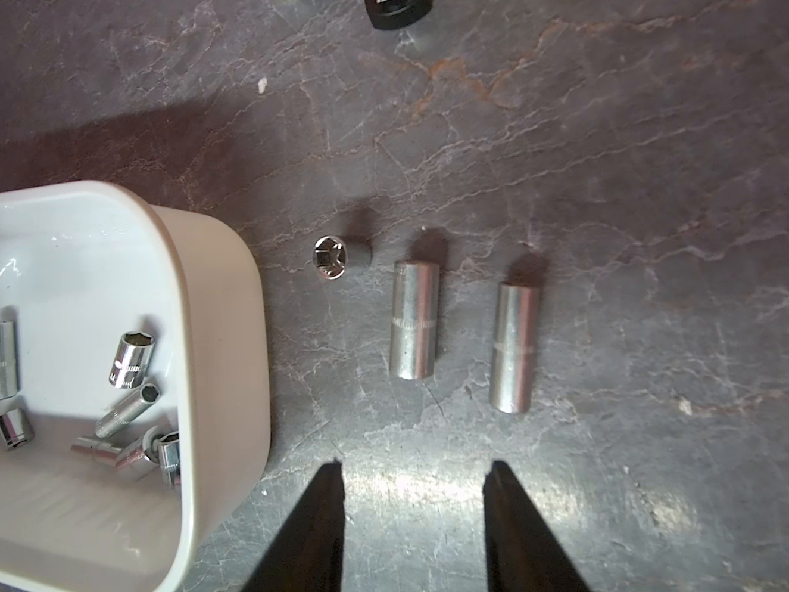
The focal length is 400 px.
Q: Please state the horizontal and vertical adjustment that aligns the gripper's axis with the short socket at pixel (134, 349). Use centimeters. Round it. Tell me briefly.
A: Move the gripper 16 centimeters left and 6 centimeters down.
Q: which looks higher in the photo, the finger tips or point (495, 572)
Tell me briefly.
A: The finger tips are higher in the photo.
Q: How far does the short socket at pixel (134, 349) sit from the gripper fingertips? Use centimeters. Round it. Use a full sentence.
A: The straight-line distance between the gripper tips and the short socket at pixel (134, 349) is 20 centimeters.
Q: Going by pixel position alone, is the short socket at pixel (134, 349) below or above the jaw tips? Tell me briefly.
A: In the picture, the short socket at pixel (134, 349) is above the jaw tips.
